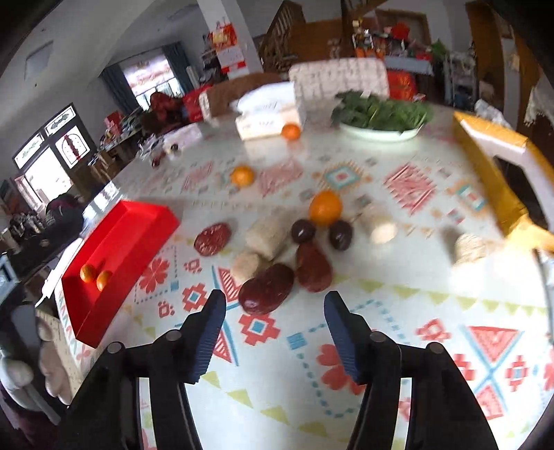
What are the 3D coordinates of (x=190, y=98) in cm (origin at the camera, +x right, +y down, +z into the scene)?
(-112.3, -190.9, 227.1)

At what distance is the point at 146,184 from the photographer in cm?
48.1

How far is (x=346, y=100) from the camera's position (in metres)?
0.347

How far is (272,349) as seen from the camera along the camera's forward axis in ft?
0.491

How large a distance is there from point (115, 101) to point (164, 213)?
610.8 cm

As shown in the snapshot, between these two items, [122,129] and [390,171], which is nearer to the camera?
[390,171]

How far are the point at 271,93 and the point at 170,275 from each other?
0.396m

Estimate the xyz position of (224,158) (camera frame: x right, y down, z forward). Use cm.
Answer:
(-10.2, -16.6, 40.9)

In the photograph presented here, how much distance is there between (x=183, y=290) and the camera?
212 mm

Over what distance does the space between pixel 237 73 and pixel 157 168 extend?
2376 millimetres

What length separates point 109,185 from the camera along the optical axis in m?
0.684

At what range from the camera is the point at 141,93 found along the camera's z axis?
4.012 m

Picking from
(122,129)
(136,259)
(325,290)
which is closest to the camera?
(325,290)

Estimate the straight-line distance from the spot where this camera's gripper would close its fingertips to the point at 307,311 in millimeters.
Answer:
48

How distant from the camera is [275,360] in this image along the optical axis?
5.63 inches

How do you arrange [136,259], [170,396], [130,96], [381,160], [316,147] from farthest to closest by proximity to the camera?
[130,96]
[316,147]
[381,160]
[136,259]
[170,396]

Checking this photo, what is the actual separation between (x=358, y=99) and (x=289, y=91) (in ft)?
0.467

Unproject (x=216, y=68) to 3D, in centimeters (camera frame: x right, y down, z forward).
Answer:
(-77.6, -231.3, 211.1)

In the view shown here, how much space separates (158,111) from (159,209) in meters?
3.698

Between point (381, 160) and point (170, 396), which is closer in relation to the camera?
point (170, 396)

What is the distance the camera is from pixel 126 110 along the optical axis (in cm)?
379.9

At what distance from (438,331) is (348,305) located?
3.17 inches

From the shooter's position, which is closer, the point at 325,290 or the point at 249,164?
the point at 325,290

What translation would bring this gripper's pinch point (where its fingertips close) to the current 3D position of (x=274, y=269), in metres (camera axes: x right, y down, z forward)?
(0.000, -0.012, 0.041)

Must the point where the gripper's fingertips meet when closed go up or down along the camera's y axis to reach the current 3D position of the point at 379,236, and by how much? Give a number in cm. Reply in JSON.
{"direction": "up", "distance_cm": 3.9}

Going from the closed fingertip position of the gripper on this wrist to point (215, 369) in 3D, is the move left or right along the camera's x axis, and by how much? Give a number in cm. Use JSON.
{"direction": "left", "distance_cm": 4.9}

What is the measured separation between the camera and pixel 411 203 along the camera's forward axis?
201 millimetres
